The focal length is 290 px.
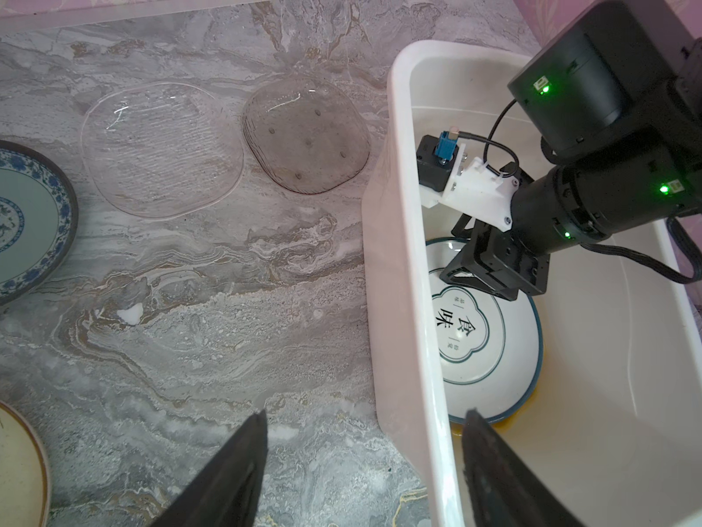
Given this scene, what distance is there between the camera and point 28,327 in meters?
0.28

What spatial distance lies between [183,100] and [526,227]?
1.273 ft

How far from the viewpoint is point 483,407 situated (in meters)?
0.29

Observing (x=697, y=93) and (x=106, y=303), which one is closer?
(x=697, y=93)

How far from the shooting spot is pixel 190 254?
1.041 ft

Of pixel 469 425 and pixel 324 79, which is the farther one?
pixel 324 79

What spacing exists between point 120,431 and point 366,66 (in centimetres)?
48.9

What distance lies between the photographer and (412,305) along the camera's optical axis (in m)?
0.17

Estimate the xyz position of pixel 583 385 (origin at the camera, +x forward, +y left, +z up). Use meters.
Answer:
(0.280, -0.229, -0.112)

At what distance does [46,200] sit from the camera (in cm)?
29.7

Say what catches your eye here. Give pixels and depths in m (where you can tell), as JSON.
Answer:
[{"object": "clear plate", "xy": [161, 146]}, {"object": "smoky plate", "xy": [307, 137], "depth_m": 0.377}]

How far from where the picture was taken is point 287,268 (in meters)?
0.34

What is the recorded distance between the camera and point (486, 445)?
0.251ft

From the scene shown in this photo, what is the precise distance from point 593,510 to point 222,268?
371 mm

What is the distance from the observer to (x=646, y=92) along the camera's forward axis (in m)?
0.14

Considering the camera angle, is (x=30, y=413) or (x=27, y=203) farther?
(x=27, y=203)

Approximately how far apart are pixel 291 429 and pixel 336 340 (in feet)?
0.30

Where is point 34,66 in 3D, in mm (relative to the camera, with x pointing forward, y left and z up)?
(326, 333, 195)
